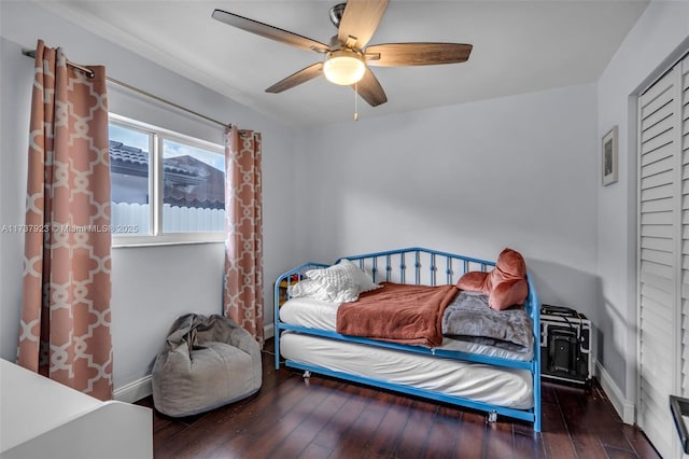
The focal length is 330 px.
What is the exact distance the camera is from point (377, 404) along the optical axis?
7.42ft

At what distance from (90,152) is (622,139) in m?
3.30

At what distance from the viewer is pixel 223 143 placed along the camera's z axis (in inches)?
115

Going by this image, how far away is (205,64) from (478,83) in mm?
2188

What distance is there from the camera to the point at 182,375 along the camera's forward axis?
6.80 ft

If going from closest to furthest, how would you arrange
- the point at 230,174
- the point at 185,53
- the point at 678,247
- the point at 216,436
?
the point at 678,247 → the point at 216,436 → the point at 185,53 → the point at 230,174

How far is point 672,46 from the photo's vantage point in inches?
60.8

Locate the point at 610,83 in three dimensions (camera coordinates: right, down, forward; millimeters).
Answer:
(1929, -1056, 2387)

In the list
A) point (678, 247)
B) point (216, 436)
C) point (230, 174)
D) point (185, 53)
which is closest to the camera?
point (678, 247)

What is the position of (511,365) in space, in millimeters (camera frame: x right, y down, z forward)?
(1018, 828, 2004)

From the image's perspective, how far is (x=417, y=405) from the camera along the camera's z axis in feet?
7.36

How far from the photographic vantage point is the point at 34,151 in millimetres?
1677

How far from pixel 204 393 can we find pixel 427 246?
233 cm

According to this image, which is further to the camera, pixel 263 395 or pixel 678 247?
pixel 263 395

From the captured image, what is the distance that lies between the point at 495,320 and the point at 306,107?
2581mm

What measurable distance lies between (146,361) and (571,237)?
3.49m

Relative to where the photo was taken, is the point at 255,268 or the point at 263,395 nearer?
the point at 263,395

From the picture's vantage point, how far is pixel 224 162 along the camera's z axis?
299 cm

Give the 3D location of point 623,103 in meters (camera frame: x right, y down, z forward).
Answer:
(1.79, -0.81, 2.12)

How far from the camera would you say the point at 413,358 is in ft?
7.44

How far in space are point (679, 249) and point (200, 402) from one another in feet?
9.01

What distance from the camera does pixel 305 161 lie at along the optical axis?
4.03 m

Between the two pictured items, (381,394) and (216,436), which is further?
(381,394)
